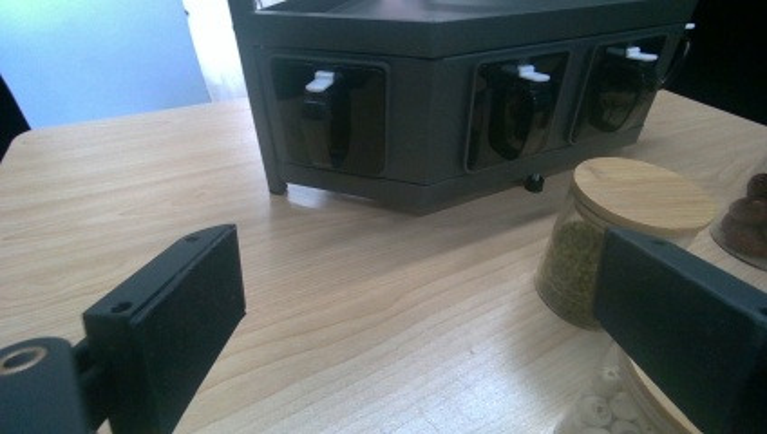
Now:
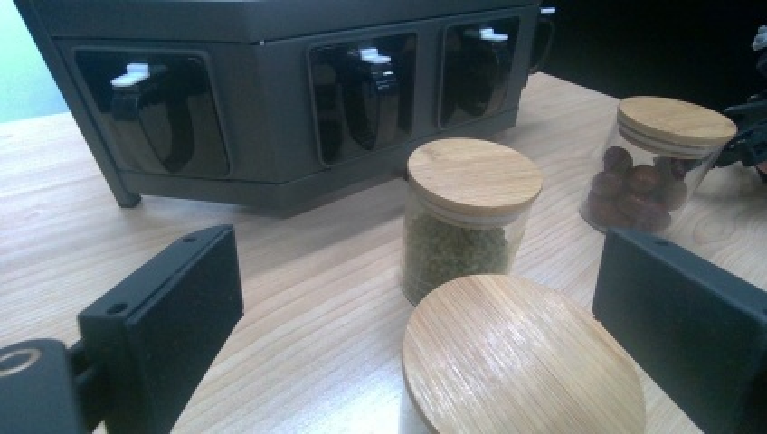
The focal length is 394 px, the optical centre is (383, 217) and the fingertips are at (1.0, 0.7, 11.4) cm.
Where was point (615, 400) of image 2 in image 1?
out of view
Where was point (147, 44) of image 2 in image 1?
[336, 55]
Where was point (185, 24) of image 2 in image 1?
[374, 39]
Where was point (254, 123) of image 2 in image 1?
[415, 129]
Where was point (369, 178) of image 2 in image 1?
[497, 185]
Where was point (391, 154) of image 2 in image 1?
[523, 164]
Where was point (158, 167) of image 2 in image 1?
[326, 162]
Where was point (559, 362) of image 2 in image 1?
out of view
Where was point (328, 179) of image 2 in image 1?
[465, 184]
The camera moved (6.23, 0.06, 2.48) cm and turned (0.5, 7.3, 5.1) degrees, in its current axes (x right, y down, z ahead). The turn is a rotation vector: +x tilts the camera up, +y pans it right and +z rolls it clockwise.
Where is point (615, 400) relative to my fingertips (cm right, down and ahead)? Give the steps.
In image 1: out of view, so can't triangulate
Depth by eye ~ 10.5 cm
Right of the camera ~ 6.3 cm
Down from the camera ~ 5.0 cm
From the fingertips = (right, down, depth) - fingertips = (6.3, 5.0, 10.5) - (1.0, 0.7, 11.4) = (5.3, 4.3, -0.9) cm
Would the fingertips close on that exact spot? no
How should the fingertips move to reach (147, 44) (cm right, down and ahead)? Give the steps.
In image 1: (336, 55)
Lens distortion: small
Corrected for the turn = (336, 55) rotated by (-0.5, -7.3, -5.1) degrees = (270, 62)
Disparity in x = 270 - 147 = 123 px
Pixels from centre = 270 - 383 = -113 px
Depth = (focal length * move right - pixels from centre * move ahead) / disparity = (394 * 6.23 - (-113) * 2.48) / 123 = (2454.62 - (-280.24)) / 123 = 2734.86 / 123 = 22.2 cm
Right of the camera ~ -13.5 cm
Down from the camera ~ -9.9 cm
From the fingertips = (right, down, depth) - fingertips = (-13.5, -9.9, 22.2) - (1.0, 0.7, 11.4) = (-14.5, -10.6, 10.8) cm
Would the fingertips close on that exact spot? no
